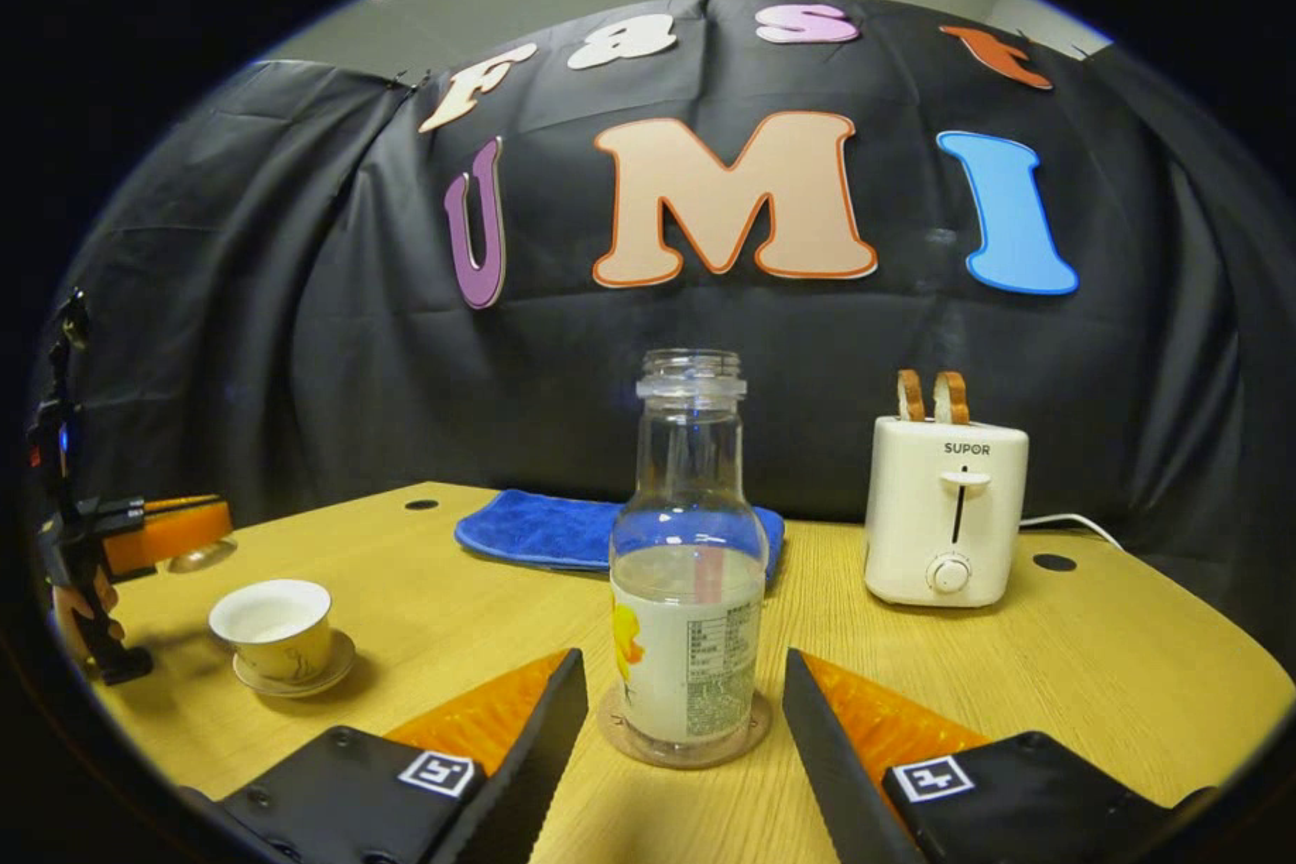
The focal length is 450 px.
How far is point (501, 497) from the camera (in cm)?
54.1
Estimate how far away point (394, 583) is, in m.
0.34
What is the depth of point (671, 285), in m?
0.53
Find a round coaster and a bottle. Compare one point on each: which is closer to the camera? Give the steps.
Round coaster: pixel (614, 726), depth ~ 17.8 cm
Bottle: pixel (689, 538), depth ~ 13.6 cm
Compare the depths: 13.6 < 17.8
Closer: bottle
